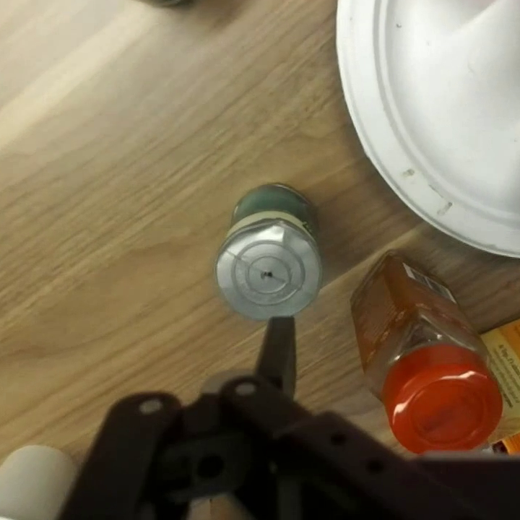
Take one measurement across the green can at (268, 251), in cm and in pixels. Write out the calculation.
Physical span ≈ 4.1 cm
Endpoints: (217, 258), (317, 245)
Span in the image = √((317 − 217)² + (258 − 245)²) = 101 px
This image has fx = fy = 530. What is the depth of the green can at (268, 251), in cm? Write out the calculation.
Depth = focal length × physical span / span in the image = 530 × 4.1 / 101 = 21.5 cm
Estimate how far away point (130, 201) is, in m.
0.269
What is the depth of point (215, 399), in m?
0.118
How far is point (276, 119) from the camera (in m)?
0.258
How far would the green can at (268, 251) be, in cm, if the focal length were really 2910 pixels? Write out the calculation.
Depth = focal length × physical span / span in the image = 2910 × 4.1 / 101 = 118.1 cm
